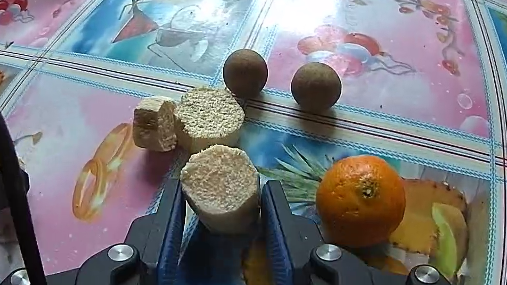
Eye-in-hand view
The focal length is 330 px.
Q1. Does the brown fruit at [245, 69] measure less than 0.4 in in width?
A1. Nope.

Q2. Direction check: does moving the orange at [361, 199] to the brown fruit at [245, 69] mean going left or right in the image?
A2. Left.

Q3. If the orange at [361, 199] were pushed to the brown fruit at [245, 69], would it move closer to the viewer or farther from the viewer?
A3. Farther.

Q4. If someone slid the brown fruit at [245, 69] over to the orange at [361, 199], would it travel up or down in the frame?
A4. Down.

